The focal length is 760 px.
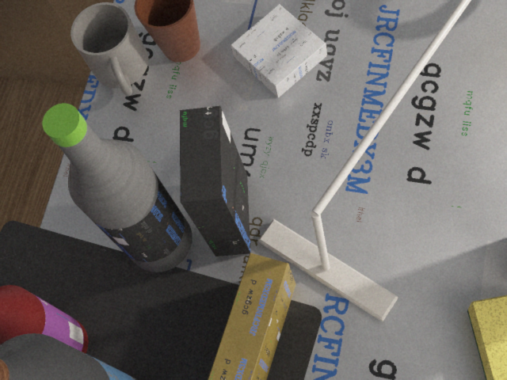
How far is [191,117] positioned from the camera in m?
0.726

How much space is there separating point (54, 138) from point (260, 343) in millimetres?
280

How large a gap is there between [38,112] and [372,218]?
1444mm

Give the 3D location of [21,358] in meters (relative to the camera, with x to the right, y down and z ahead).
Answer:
(-0.168, 0.122, 0.554)

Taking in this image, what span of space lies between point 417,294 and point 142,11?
452 millimetres

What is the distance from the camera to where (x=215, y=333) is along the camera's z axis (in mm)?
821

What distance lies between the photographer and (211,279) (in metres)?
0.844

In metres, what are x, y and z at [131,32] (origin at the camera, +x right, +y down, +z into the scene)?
(-0.143, -0.185, 0.897)

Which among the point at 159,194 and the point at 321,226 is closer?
the point at 321,226

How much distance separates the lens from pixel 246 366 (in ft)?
2.366

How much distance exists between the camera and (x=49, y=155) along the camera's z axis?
202.0cm

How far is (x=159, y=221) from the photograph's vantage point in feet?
2.458

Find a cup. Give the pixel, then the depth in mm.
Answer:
(175, 36), 889 mm

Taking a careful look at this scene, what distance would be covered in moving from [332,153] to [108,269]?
0.287 m

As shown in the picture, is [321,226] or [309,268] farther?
[309,268]

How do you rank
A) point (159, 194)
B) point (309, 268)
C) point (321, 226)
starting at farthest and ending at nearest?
point (309, 268), point (159, 194), point (321, 226)

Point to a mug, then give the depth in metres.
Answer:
[104, 36], 0.963 metres

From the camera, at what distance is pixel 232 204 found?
0.745 m

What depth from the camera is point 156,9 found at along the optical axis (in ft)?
3.034
